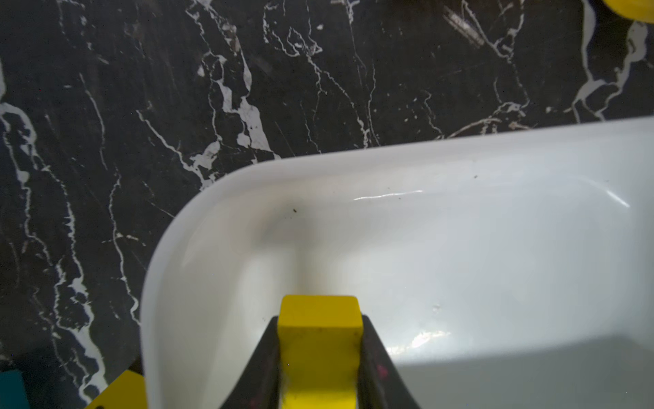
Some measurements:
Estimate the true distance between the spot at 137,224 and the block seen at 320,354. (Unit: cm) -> approx. 12.9 centimeters
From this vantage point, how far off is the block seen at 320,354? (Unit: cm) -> approx. 7.5 centimeters
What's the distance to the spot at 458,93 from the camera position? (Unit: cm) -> approx. 12.8 centimeters
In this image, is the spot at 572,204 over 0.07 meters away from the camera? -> yes
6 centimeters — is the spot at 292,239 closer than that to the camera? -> no
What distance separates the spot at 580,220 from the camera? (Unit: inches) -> approx. 4.9 inches
